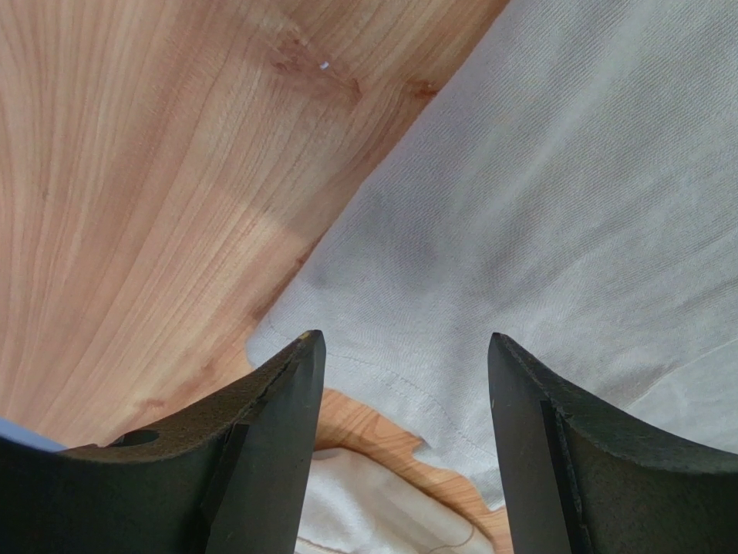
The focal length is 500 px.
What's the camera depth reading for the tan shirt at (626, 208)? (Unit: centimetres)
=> 13.6cm.
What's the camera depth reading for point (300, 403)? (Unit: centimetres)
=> 11.5cm.
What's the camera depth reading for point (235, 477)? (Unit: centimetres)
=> 7.4cm.
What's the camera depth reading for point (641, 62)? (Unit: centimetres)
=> 11.1cm.
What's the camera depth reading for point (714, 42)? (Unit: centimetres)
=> 10.5cm.
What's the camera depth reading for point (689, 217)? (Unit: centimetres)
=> 13.3cm.
